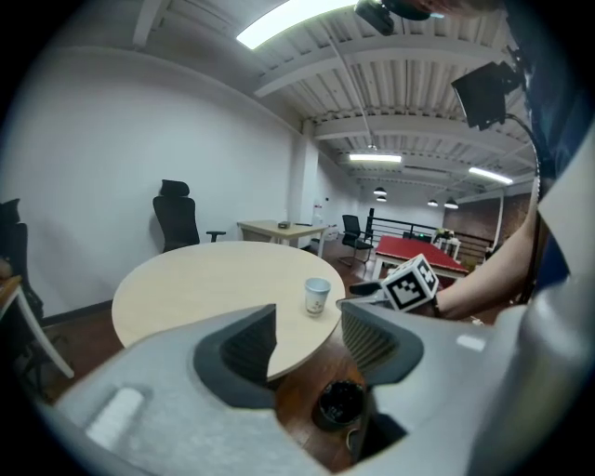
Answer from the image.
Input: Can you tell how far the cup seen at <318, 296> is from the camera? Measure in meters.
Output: 0.35
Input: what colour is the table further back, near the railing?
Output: the table near the railing is red.
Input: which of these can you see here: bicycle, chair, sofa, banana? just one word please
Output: chair
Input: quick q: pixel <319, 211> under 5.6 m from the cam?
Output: yes
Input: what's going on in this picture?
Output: a gripper is pointed at a round, light-coloured table with a paper cup on it, in an office-like room with chairs and other tables, while someone's arm reaches in from the right next to a black and white marker cube.
